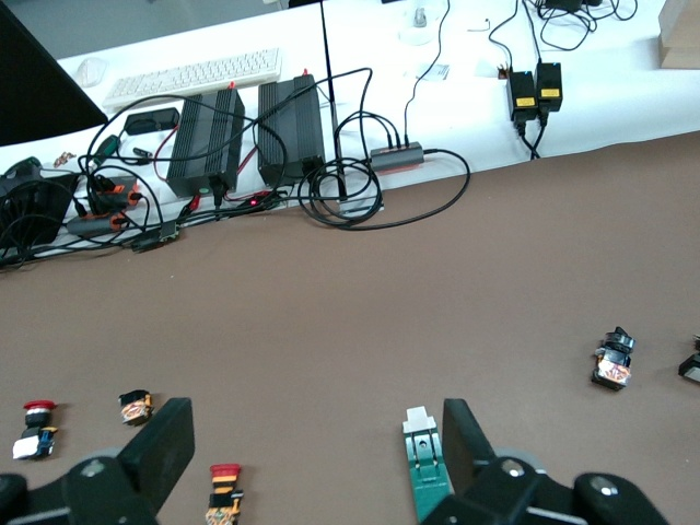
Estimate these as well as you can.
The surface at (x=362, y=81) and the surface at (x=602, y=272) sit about 24.5 in from each other.
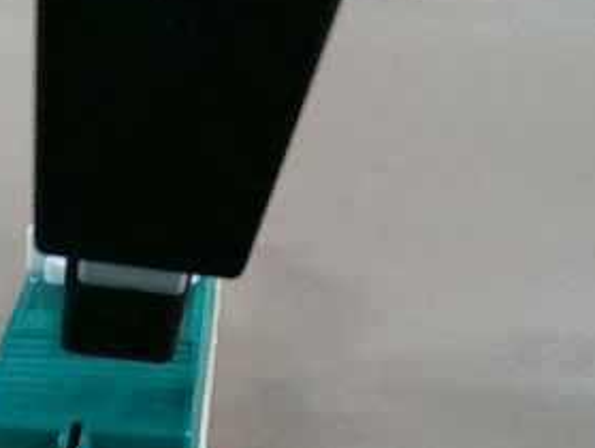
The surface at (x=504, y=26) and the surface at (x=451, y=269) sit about 10.8 in from each other.
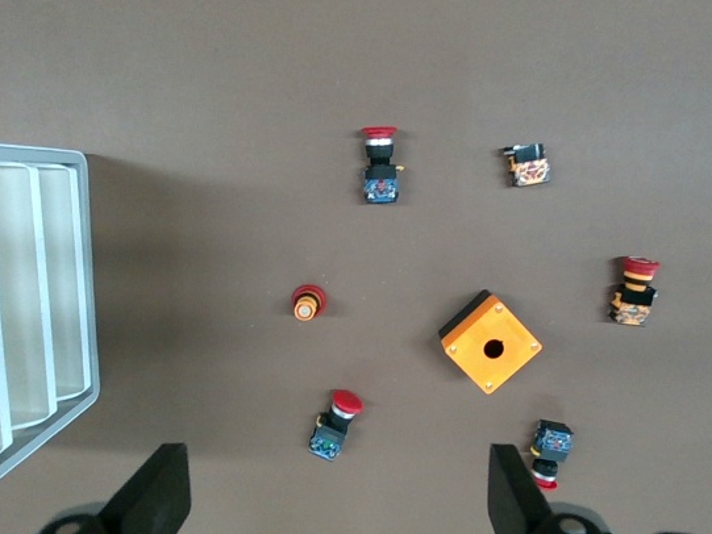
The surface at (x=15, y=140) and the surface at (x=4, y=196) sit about 5.1 in from each other.
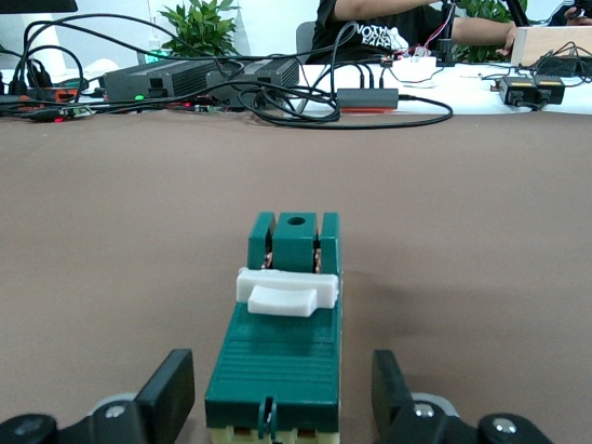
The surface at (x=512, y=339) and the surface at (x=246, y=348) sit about 4.9 in from each other.
